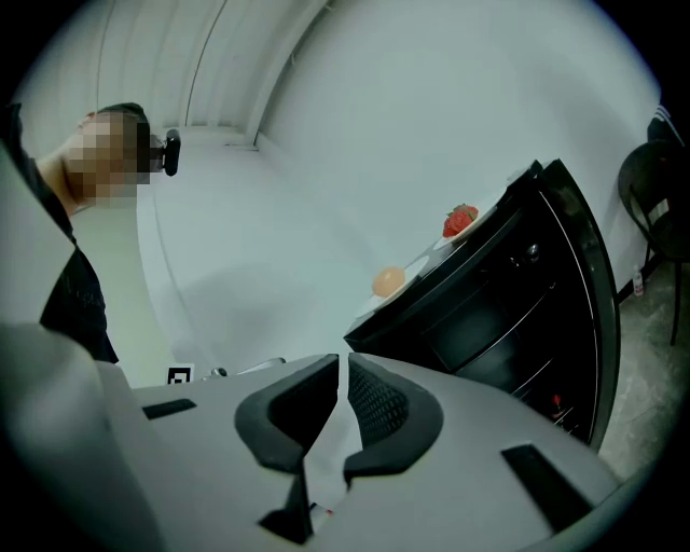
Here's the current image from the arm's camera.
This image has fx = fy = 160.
- Which one is closer to the lens, the strawberries at pixel <460, 221> or pixel <217, 334>, in this image?
- The strawberries at pixel <460, 221>.
- Pixel <288, 316> or pixel <327, 203>, farther from camera?
- Pixel <327, 203>.
- Distance of pixel <390, 264> relative to the strawberries at pixel <460, 221>?
- 82.1 centimeters.
- depth of pixel <387, 247>
- 98.6 centimeters.
- What's the depth of pixel <326, 145> in this frame?
- 92.1 centimeters.
- Which one is more distant from the lens: pixel <396, 166> or pixel <390, 264>?
- Pixel <390, 264>.
- How long would a straight line from pixel <387, 247> to pixel <217, 334> be?
- 95.6 centimeters.
